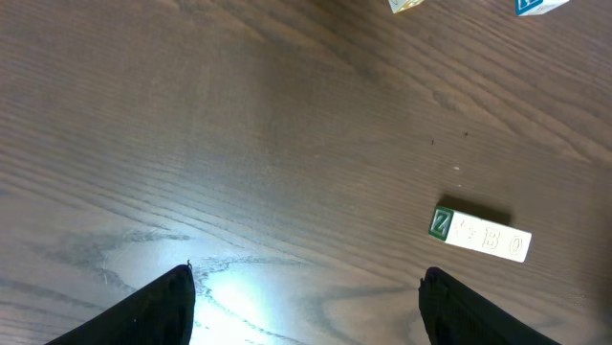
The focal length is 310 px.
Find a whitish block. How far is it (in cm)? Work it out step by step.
Position in the image: (466, 231)
Opposite edges: (432, 221), (526, 249)
Size in pixels = √((526 - 432)² + (249 - 221)²) = 98 px
Real size ≈ 9.3 cm
Distance from the camera = focal length · real size / size in pixels = 310 · 9.3 / 98 = 29.4 cm
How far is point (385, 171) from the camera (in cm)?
29.7
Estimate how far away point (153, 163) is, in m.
0.259
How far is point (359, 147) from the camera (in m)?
0.290
